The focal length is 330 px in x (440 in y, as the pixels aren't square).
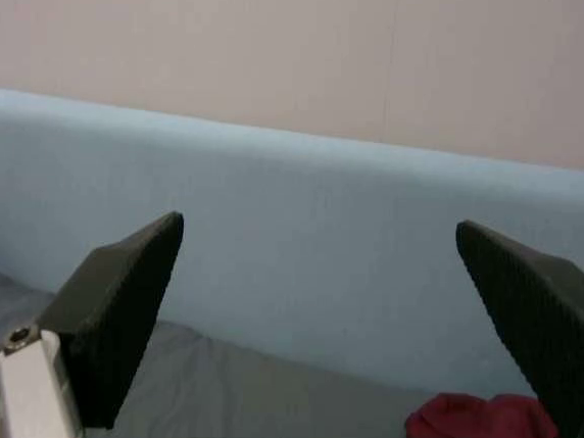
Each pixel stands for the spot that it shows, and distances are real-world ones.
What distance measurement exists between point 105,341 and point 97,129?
0.442 m

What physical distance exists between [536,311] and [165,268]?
10.8 cm

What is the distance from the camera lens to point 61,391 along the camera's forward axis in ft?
0.205

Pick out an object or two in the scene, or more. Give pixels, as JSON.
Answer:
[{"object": "red garment", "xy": [476, 421]}]

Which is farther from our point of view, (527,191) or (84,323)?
(527,191)

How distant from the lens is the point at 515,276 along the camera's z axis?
9.4 cm

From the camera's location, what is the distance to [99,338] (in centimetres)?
7.1

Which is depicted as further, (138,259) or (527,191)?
(527,191)

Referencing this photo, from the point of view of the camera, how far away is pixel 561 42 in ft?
1.569

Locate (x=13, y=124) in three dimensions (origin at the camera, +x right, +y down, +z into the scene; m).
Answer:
(-0.399, -0.102, 0.469)

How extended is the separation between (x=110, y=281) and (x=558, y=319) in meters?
0.109

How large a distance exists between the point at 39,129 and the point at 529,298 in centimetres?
57.2

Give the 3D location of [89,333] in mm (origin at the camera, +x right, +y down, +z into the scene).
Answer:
(-43, 18, 69)

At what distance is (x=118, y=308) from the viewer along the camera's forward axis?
0.261 ft

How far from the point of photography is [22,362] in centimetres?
6.3

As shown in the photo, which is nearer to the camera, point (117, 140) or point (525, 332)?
point (525, 332)

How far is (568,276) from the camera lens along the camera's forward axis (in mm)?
86

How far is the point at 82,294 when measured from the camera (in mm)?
78
